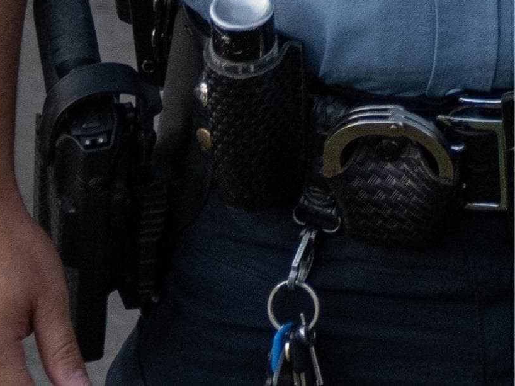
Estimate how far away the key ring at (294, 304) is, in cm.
460.3
